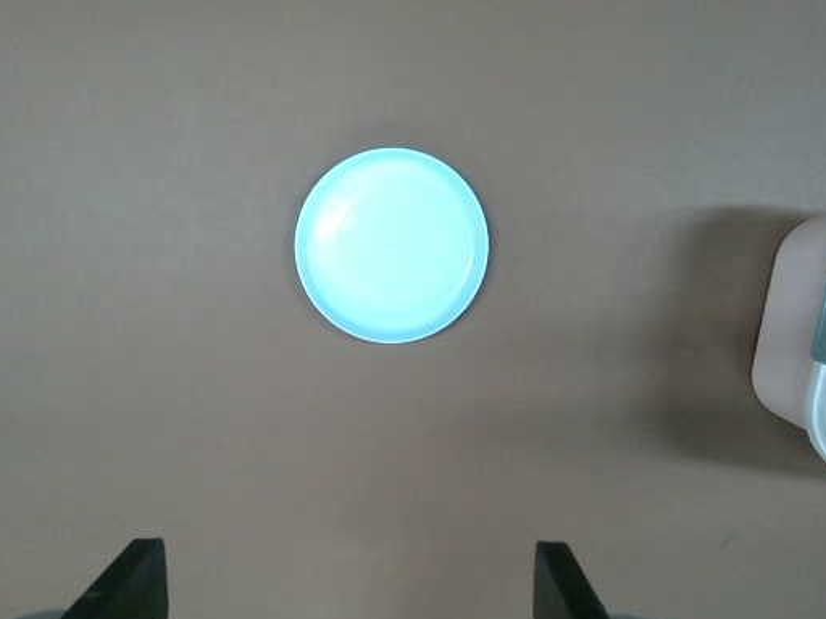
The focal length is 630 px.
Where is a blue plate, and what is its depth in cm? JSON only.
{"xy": [392, 229], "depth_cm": 60.4}
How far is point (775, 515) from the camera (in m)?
0.637
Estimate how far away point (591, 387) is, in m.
0.626
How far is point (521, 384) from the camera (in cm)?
62.8
